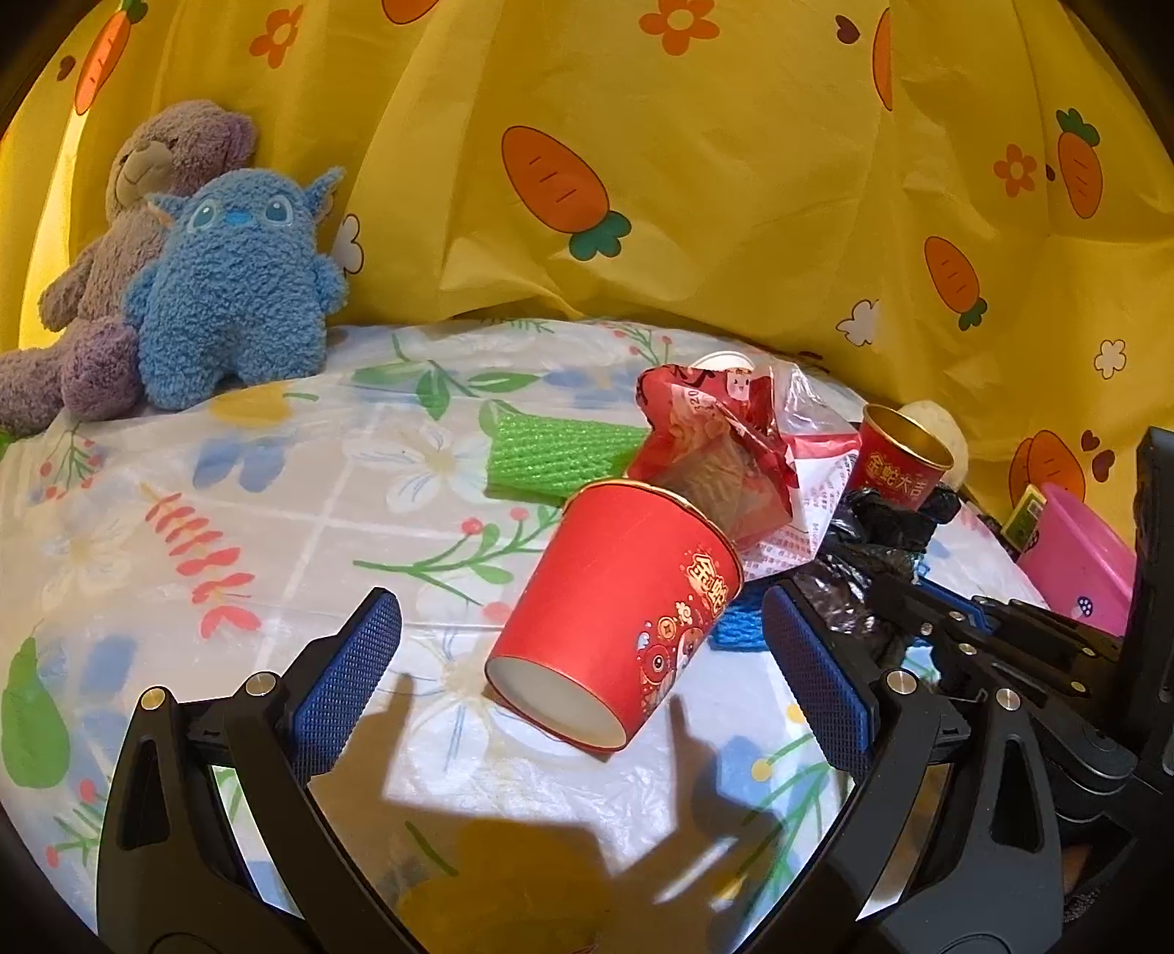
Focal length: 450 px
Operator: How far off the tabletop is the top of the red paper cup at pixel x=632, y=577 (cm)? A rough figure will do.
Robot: 6 cm
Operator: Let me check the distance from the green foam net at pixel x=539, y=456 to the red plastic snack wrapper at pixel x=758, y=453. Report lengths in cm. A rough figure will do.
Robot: 11 cm
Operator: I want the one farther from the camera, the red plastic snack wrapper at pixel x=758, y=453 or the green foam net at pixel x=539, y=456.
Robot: the green foam net
